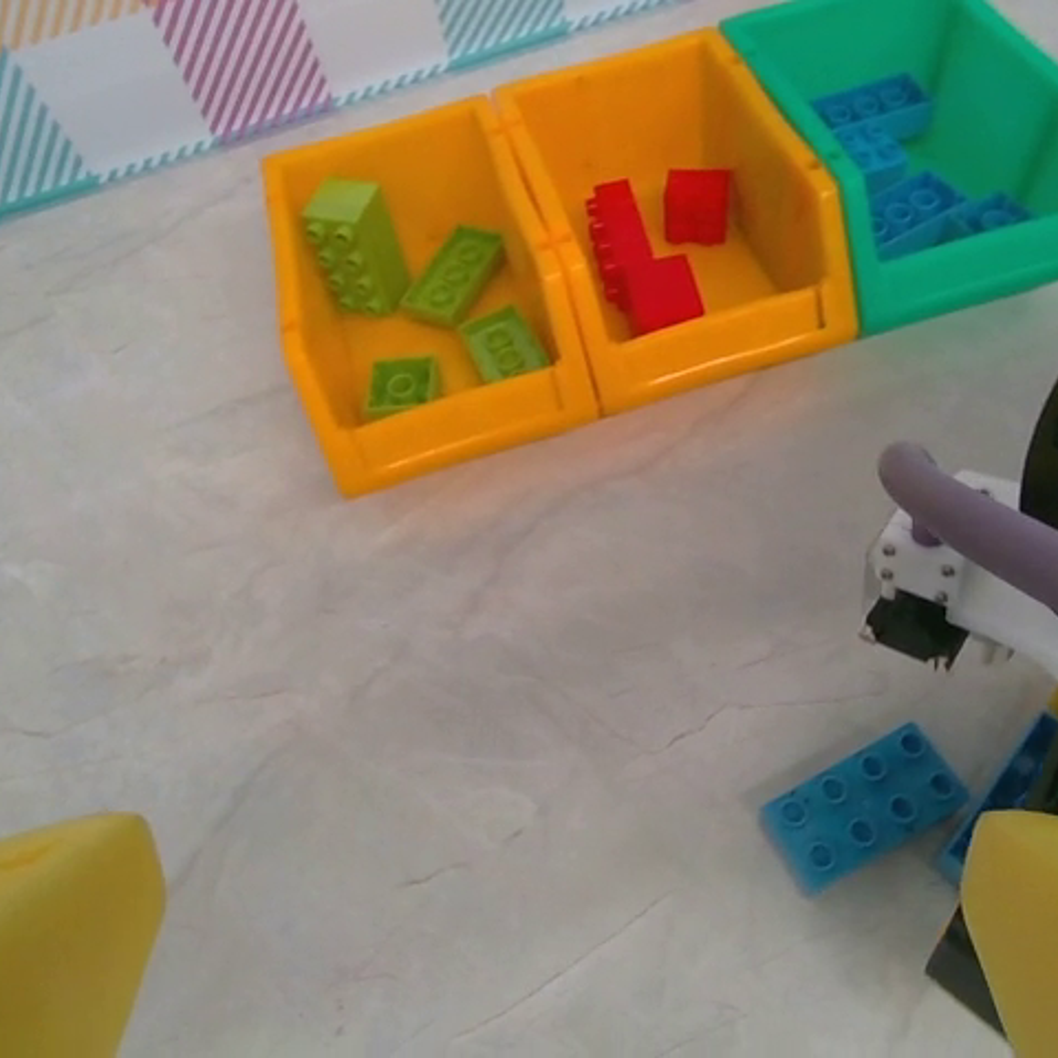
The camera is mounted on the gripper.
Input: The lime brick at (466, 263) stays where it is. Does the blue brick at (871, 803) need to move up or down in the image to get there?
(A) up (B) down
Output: (A) up
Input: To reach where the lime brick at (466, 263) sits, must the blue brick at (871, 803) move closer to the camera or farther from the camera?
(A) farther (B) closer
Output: (A) farther
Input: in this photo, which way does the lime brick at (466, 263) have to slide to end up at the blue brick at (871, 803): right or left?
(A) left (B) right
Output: (B) right
